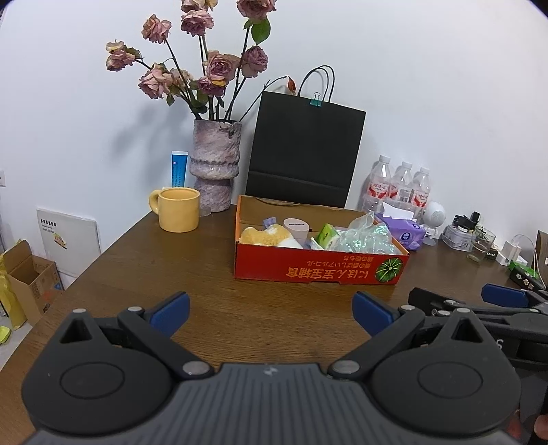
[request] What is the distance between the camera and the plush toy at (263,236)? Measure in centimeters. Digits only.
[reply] 47.1
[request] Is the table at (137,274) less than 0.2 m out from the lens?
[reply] No.
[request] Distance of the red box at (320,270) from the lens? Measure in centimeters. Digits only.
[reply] 43.4
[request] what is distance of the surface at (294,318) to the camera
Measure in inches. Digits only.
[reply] 14.2
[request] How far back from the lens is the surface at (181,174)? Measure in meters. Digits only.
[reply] 0.652
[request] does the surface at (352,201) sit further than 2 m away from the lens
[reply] No.
